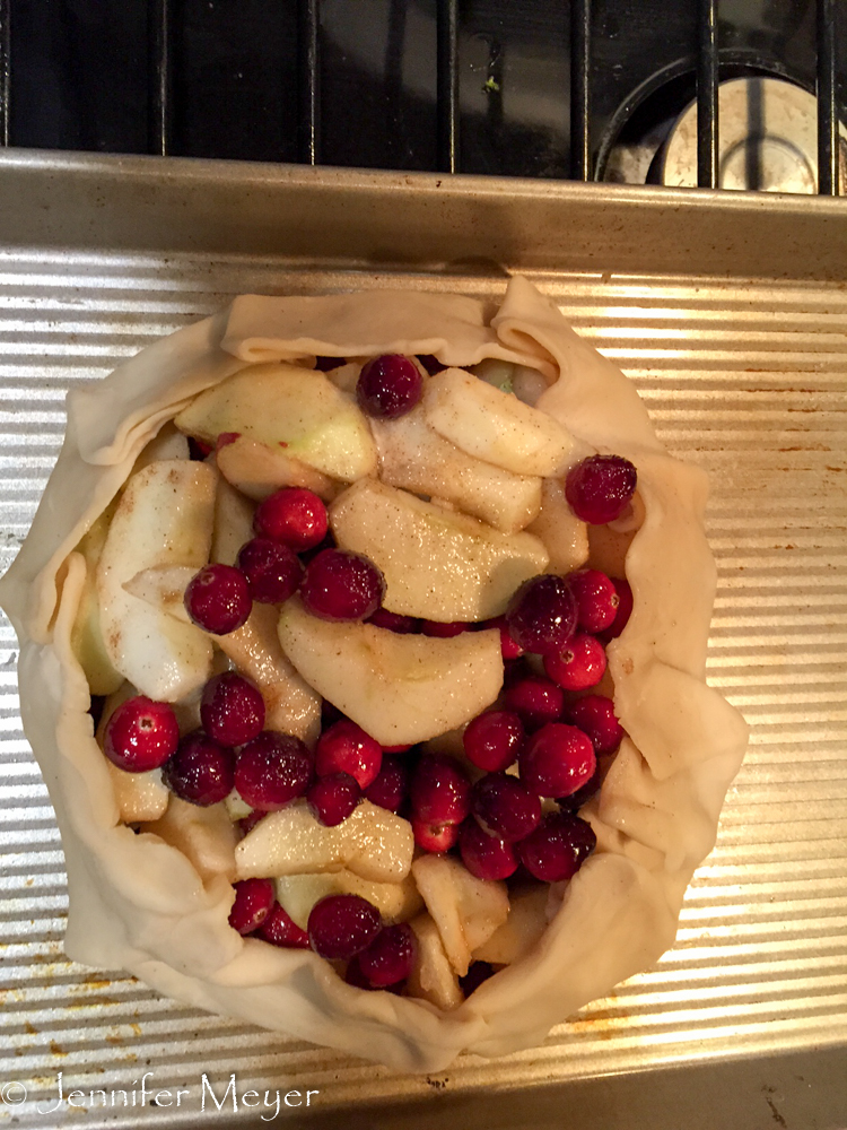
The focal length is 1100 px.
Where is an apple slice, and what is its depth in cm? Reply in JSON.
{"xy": [145, 545], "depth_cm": 28.6}
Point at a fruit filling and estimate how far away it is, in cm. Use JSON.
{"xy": [369, 661], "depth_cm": 27.7}
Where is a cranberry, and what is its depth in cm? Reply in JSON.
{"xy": [342, 585], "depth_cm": 26.9}
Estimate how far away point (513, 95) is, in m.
0.372
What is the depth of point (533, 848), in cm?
29.2
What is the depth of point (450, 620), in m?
0.289
